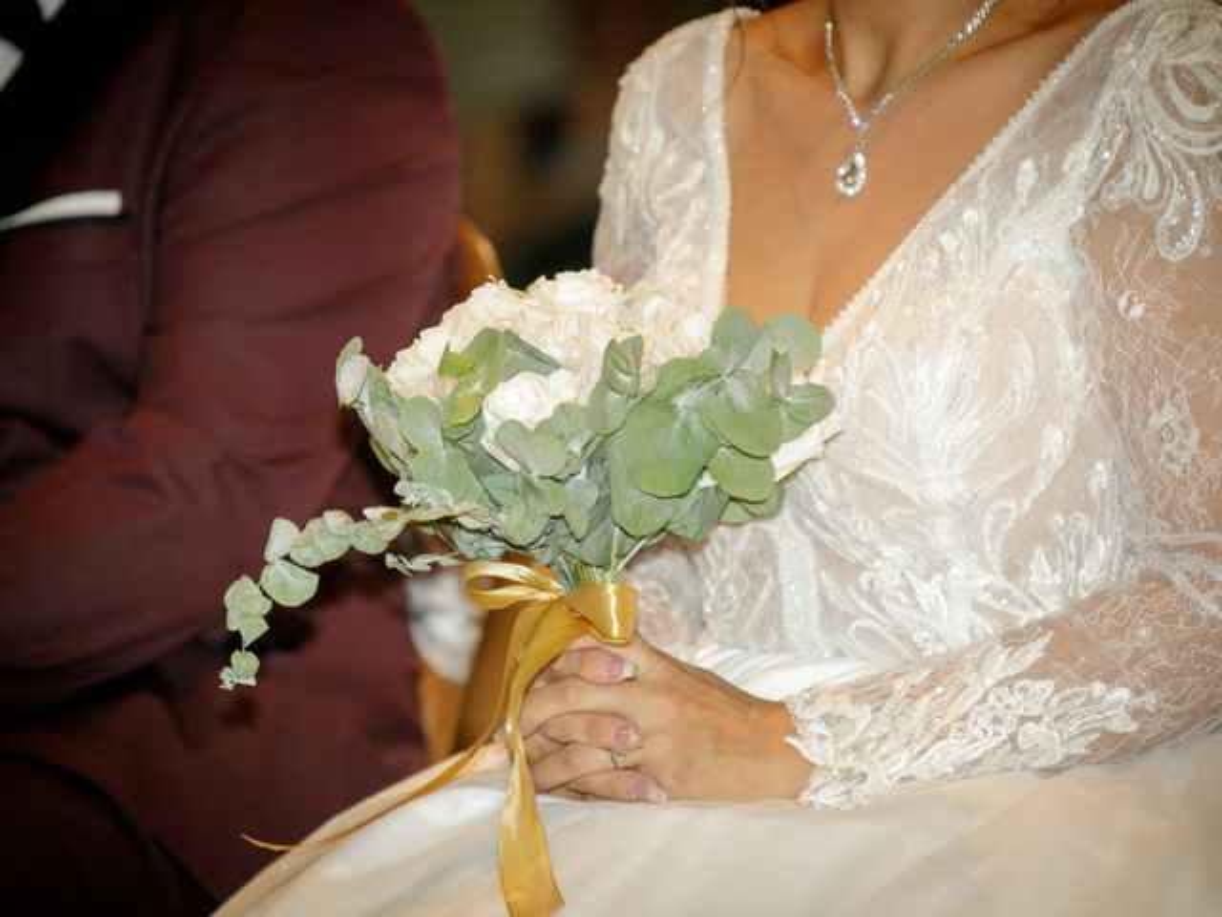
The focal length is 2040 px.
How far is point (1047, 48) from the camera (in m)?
1.154
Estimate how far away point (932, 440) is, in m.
1.136
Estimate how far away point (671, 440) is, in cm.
99.0
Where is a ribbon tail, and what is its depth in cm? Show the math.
Pixel: (468, 755)
Edge pixels: (304, 851), (548, 602)
Span in pixels = √((548 - 304)² + (851 - 602)²) = 349 px
True span ≈ 18.5 cm
Depth = focal length · true span / span in pixels = 2040 · 18.5 / 349 = 108.1 cm
